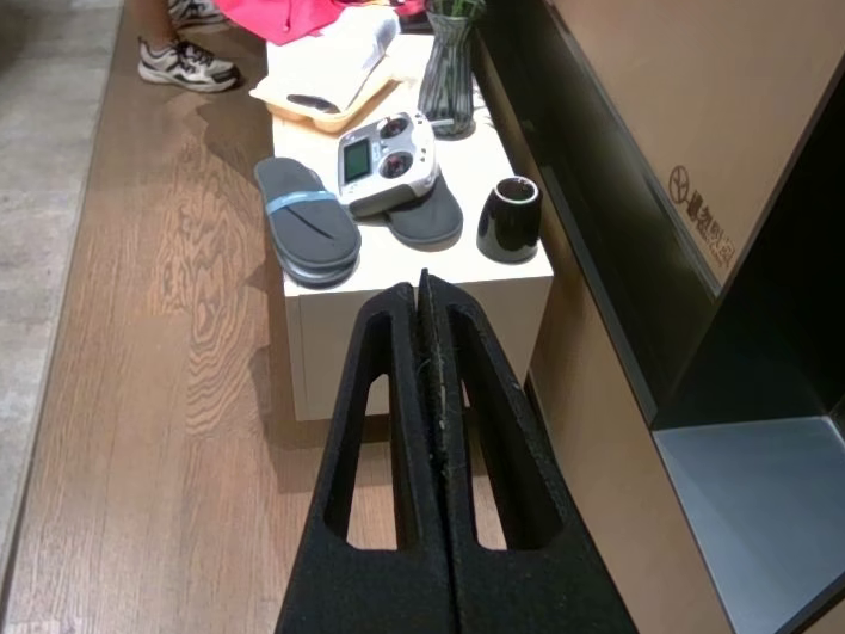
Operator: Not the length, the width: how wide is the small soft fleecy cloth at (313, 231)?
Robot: I'd estimate 11.2 cm.
